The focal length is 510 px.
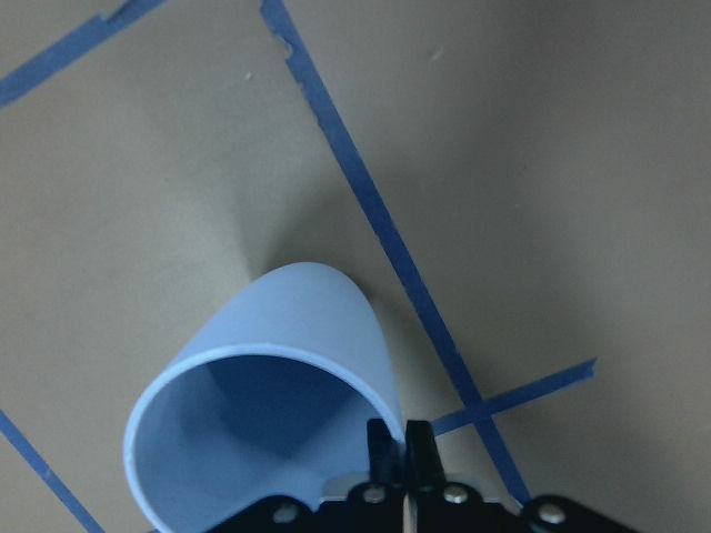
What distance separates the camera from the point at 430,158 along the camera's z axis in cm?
23.3

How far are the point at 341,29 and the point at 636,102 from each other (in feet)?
0.43

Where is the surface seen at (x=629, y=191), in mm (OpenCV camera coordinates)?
(122, -34, 233)

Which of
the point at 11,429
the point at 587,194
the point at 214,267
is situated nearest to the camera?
the point at 587,194

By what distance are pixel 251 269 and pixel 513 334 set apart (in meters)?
0.14

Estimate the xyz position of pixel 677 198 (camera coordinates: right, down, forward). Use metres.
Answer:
(0.144, -0.031, 0.233)

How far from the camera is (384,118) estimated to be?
0.23 meters

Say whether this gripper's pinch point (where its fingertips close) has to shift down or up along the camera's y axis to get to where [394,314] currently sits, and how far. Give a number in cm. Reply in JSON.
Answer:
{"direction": "up", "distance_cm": 3.4}

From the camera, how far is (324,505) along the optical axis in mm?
117

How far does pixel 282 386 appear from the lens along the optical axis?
0.23m

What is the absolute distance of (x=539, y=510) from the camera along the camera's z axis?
106 mm

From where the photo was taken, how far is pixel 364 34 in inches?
8.59

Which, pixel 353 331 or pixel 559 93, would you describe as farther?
pixel 559 93

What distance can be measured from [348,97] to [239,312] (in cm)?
11.3

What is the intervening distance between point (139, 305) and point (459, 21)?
20.5 centimetres

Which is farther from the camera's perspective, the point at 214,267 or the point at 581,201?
the point at 214,267

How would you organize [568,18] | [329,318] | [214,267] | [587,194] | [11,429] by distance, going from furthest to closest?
[11,429] > [214,267] > [587,194] > [568,18] > [329,318]

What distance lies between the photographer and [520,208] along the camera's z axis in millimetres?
238

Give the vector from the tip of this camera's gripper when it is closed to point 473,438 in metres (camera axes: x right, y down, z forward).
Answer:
(0.050, 0.036, 0.120)

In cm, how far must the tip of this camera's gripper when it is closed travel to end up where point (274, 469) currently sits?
5.5

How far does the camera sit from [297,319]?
157 millimetres

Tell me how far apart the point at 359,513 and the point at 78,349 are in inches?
8.95

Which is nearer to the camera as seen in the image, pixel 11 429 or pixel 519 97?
pixel 519 97

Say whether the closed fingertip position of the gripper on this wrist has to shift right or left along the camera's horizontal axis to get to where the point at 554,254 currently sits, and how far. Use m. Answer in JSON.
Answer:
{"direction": "right", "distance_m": 0.081}

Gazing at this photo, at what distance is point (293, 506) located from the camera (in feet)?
0.35

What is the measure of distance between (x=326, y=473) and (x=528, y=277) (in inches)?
5.22

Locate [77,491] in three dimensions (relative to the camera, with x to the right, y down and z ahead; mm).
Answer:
(-171, 137, 309)
